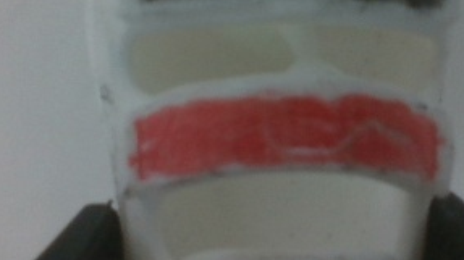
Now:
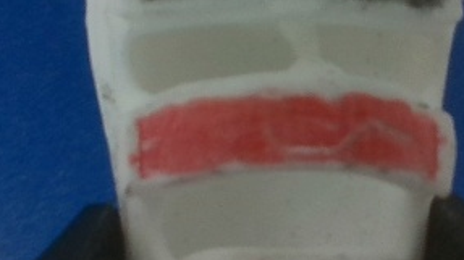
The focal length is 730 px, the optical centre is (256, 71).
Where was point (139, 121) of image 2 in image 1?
moved
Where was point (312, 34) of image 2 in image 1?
moved
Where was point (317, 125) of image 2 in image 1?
moved
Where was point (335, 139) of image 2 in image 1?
moved
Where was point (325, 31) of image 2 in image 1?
moved
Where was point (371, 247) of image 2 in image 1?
moved
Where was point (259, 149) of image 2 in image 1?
moved
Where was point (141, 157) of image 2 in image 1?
moved
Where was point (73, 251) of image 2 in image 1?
on the gripper
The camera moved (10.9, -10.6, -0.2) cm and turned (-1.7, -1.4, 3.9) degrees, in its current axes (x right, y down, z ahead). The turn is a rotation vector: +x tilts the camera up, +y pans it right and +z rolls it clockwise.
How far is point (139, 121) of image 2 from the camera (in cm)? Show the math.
Same point in image 1: it moved, so can't triangulate
Depth by eye ~ 9.2 cm
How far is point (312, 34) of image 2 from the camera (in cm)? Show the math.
Same point in image 1: it moved, so can't triangulate
Depth by eye ~ 9.2 cm
